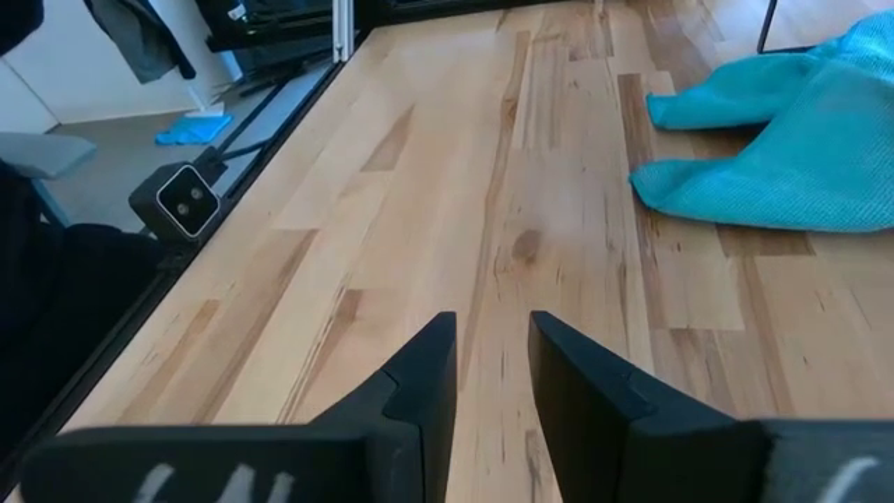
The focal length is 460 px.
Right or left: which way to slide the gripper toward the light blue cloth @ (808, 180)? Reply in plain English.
Relative to my fingers, the light blue cloth @ (808, 180) is on my right.
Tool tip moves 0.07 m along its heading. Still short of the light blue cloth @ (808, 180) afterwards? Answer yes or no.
Yes
